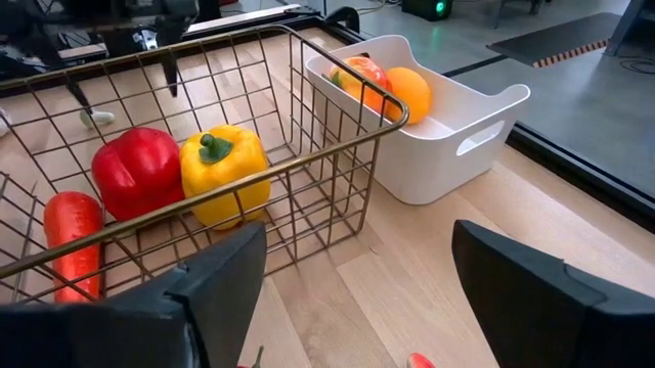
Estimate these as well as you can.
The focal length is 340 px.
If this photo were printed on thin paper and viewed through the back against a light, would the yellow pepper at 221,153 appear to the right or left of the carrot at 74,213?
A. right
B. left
B
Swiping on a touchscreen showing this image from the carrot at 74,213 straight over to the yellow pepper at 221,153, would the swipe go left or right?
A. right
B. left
A
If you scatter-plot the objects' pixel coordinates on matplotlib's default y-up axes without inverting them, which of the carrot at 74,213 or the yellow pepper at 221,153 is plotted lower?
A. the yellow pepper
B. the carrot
A
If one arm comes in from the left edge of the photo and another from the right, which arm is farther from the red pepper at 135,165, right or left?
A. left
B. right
B
